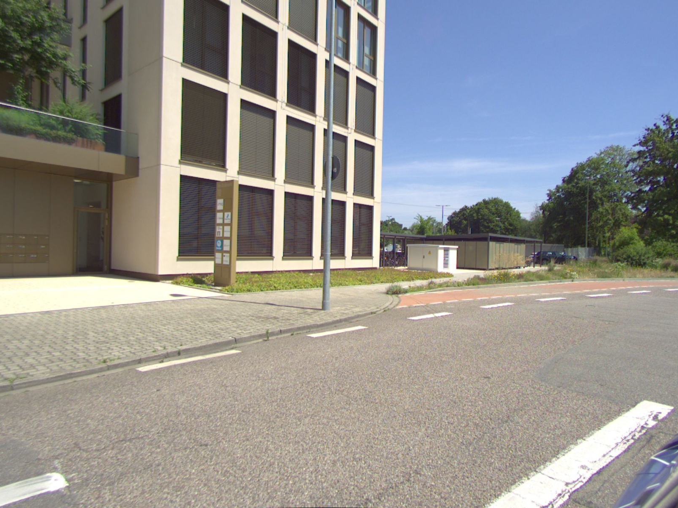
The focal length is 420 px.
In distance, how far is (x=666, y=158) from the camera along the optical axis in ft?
139

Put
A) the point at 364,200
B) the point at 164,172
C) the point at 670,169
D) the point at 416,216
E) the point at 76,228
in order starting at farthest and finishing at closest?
1. the point at 416,216
2. the point at 670,169
3. the point at 364,200
4. the point at 76,228
5. the point at 164,172

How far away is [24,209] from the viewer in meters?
15.1

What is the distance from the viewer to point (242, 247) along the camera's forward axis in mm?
18098

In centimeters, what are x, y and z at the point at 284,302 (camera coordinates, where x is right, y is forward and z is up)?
(-144, 1101, -122)

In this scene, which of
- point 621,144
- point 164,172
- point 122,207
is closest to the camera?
point 164,172

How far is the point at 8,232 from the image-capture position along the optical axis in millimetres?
14759

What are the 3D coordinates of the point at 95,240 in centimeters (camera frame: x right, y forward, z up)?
(-1091, 1855, 59)

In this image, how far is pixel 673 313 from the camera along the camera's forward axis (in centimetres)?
1051

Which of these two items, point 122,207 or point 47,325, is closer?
point 47,325

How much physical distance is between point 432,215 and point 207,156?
46268mm

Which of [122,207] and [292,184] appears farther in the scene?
[292,184]

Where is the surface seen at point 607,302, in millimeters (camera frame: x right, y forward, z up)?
(7760, 12449, -1348)

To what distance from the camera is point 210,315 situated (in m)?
8.66

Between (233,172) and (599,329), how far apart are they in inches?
548

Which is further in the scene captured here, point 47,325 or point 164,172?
point 164,172

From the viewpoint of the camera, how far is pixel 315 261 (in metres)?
21.5

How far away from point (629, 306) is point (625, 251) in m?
30.7

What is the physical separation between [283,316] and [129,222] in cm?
1075

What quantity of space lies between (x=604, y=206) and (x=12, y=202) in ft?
205

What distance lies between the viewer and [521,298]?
13.2 metres

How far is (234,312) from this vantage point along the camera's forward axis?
9164 mm

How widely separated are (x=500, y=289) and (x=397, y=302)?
18.7ft
